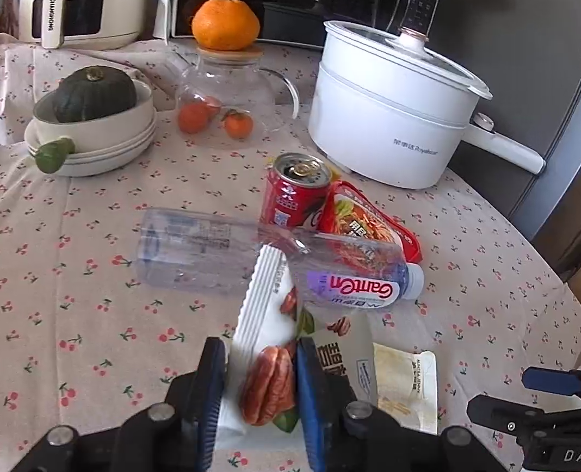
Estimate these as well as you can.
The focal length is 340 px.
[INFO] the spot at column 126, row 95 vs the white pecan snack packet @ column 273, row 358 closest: white pecan snack packet @ column 273, row 358
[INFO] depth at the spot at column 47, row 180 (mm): 311
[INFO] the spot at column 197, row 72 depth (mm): 380
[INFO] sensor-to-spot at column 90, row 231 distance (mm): 275
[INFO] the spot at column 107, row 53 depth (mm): 408
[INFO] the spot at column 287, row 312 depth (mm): 117
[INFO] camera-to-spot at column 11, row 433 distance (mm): 128
